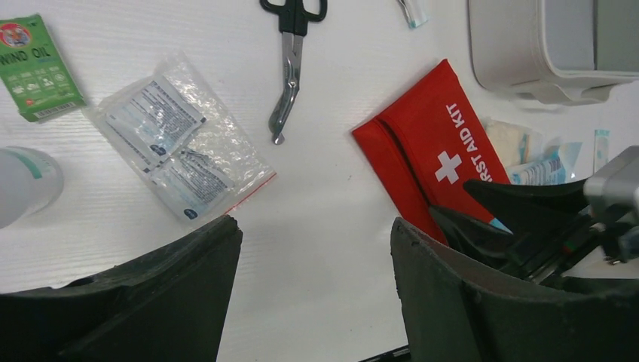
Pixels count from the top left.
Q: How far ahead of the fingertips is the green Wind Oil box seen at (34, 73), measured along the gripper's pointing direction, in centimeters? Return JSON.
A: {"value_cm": 9.6}
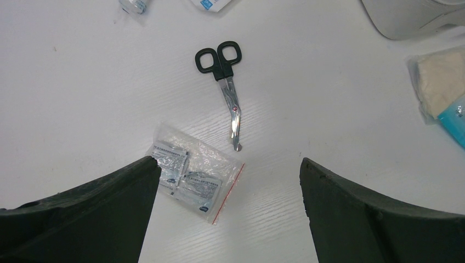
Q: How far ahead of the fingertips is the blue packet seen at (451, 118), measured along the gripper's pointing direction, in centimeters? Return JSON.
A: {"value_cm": 12.7}
